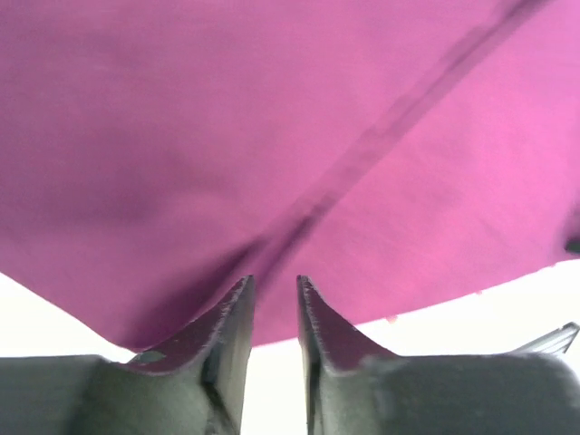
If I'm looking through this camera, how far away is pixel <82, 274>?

0.173 m or so.

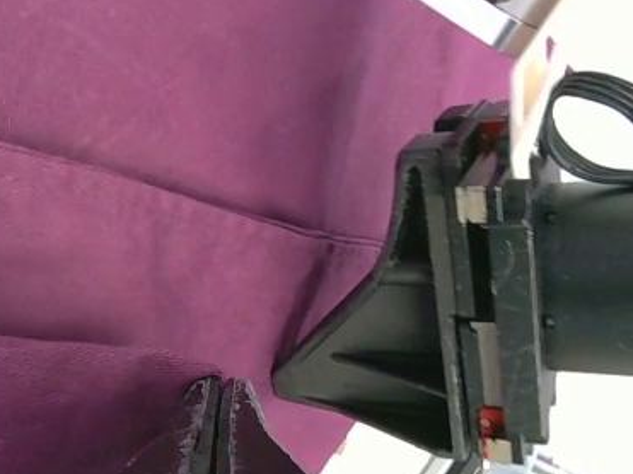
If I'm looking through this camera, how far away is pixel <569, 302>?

0.182 m or so.

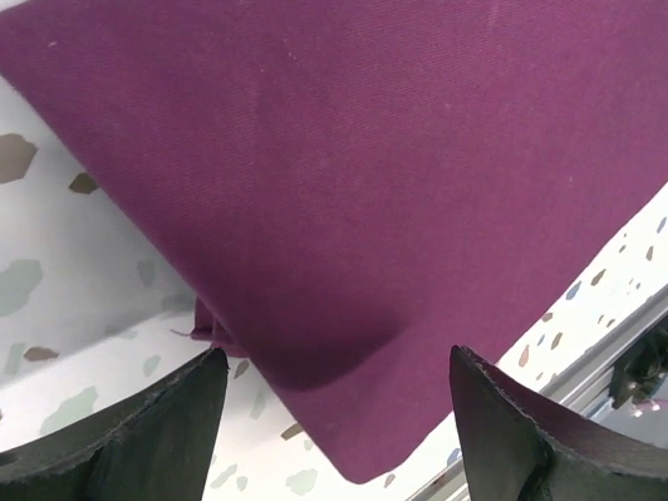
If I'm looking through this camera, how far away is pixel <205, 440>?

0.125 m or so.

